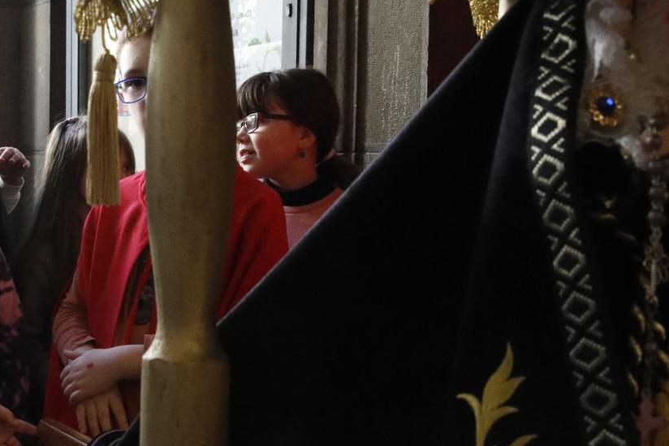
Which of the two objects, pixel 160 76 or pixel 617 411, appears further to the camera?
pixel 160 76

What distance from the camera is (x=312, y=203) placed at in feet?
7.99

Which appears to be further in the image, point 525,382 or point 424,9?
point 424,9

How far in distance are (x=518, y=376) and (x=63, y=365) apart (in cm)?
161

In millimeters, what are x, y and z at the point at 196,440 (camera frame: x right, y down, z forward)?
(-108, 172, 897)

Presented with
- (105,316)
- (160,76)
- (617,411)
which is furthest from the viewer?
(105,316)

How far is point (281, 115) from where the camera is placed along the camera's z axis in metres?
2.38

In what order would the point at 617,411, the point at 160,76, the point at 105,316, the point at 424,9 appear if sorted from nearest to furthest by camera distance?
the point at 617,411, the point at 160,76, the point at 105,316, the point at 424,9

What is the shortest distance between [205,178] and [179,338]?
5.1 inches

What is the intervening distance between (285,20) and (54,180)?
772 mm

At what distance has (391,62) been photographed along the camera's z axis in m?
2.81

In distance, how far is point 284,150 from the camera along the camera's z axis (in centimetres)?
240

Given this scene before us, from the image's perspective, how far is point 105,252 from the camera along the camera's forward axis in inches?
85.5

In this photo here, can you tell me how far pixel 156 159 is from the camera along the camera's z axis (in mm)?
911

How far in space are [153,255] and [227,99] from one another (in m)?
0.14

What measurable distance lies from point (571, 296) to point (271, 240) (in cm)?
128

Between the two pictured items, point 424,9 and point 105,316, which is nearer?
point 105,316

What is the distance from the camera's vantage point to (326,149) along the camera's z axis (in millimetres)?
2499

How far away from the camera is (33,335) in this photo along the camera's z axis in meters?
2.49

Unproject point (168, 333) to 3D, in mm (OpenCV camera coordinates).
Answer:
(-133, 89, 914)

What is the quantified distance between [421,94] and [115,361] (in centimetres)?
116

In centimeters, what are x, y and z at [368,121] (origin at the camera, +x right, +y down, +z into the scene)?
(8, -25, 285)

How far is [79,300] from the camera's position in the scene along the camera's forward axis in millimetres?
2264
